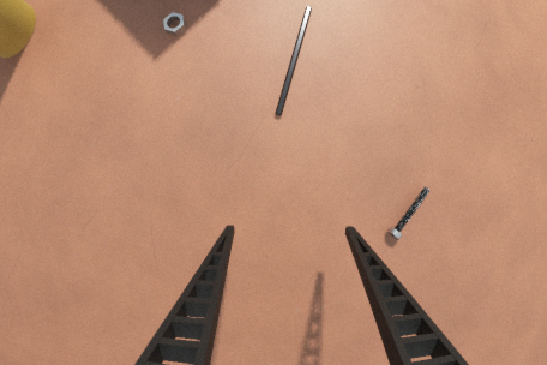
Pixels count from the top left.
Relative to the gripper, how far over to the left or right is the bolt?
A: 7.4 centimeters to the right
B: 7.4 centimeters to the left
A
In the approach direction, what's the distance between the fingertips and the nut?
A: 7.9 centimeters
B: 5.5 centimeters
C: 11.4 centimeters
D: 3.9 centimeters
A
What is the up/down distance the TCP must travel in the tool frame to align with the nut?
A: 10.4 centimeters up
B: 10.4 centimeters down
A
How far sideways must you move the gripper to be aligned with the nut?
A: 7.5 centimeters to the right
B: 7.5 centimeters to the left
B
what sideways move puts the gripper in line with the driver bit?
0.4 centimeters to the right
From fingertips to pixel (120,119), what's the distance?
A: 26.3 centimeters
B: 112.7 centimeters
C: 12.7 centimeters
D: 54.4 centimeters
C
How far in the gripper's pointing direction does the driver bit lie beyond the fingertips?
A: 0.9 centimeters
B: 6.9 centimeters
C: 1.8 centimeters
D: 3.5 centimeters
B
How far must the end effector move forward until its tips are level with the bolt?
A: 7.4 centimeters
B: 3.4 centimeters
B
